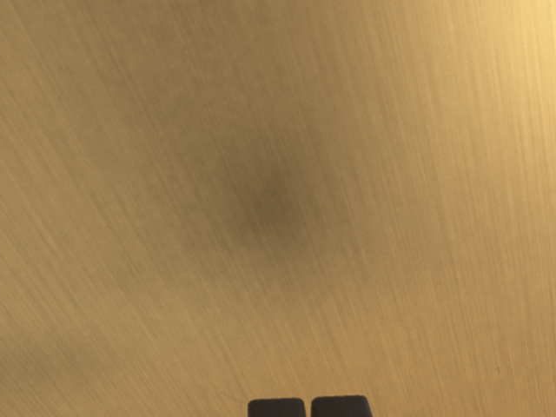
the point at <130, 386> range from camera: 4.3 in
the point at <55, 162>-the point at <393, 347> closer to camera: The point at <55, 162>
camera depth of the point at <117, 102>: 3.2 in
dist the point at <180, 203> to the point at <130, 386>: 1.8 in
